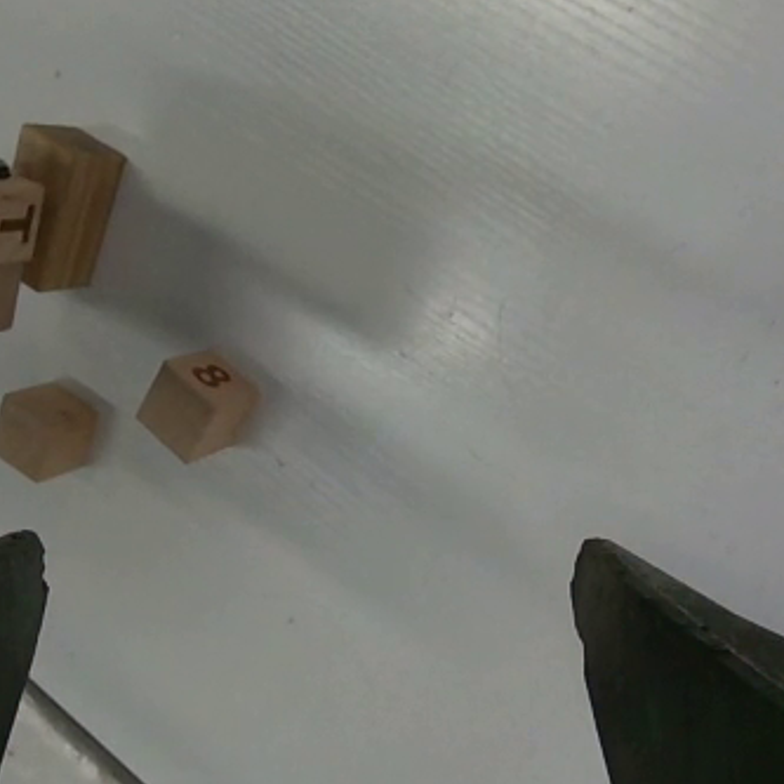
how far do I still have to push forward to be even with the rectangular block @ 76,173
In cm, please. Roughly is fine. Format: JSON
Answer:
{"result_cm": 22}
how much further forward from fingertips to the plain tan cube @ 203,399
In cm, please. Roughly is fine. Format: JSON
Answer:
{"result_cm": 15}
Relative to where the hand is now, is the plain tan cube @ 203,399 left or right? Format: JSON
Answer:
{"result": "left"}
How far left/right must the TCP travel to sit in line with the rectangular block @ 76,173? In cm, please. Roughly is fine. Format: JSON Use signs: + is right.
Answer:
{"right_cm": -10}
